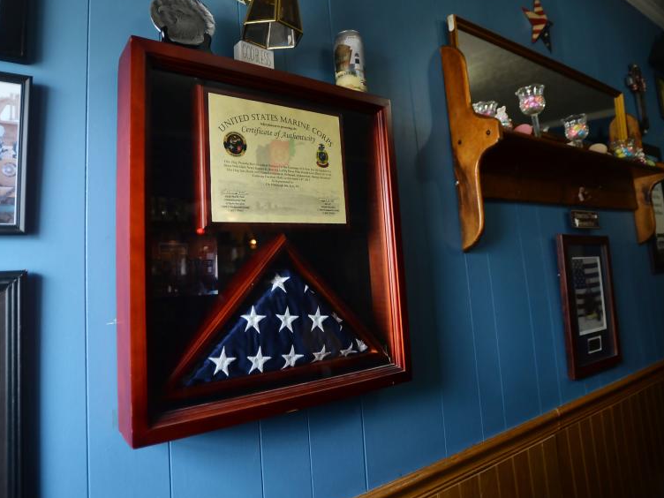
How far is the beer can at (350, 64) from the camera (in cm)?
103.5
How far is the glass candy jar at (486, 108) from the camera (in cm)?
137.5
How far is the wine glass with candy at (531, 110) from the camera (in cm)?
149.6
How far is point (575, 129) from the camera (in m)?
1.632
